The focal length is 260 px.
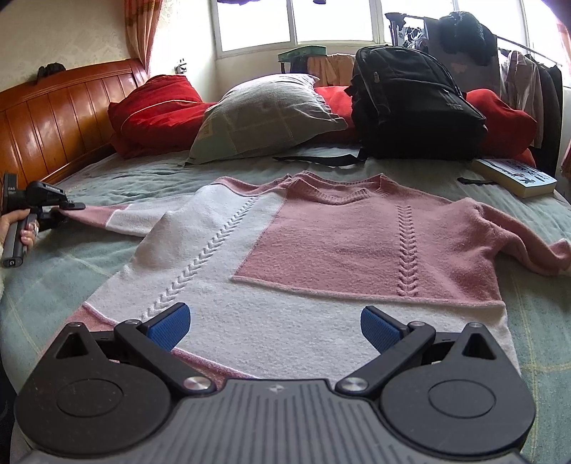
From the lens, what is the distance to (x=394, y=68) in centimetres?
51.5

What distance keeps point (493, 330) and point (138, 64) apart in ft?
6.502

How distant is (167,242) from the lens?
0.316m

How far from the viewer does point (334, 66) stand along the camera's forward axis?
4.817 feet

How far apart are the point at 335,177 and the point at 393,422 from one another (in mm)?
500

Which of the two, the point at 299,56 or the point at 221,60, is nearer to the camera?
the point at 299,56

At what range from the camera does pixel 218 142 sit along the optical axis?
68.7cm

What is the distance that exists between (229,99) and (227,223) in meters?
0.614

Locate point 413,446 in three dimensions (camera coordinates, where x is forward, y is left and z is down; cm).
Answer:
(3.4, -2.6, 3.8)

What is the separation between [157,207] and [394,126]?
0.515 metres

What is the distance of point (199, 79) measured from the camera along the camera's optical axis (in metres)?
2.017

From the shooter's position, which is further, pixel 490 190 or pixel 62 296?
pixel 490 190

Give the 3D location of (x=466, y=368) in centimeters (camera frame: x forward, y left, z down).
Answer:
(5.2, -5.2, 3.3)

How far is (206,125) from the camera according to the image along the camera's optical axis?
28.31 inches

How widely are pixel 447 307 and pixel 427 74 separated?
0.627 metres

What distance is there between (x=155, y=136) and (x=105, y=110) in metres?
0.622

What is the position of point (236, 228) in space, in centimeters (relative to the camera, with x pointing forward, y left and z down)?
(35.4, 5.3, -2.3)

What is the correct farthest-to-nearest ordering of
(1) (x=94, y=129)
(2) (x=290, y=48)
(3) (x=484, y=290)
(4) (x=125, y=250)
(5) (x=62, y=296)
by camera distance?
1. (2) (x=290, y=48)
2. (1) (x=94, y=129)
3. (4) (x=125, y=250)
4. (5) (x=62, y=296)
5. (3) (x=484, y=290)

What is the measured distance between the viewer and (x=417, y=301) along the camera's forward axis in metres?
0.210

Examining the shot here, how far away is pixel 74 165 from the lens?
973mm

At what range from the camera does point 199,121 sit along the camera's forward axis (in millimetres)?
845

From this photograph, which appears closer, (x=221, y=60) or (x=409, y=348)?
(x=409, y=348)

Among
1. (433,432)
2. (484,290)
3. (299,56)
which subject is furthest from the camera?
(299,56)
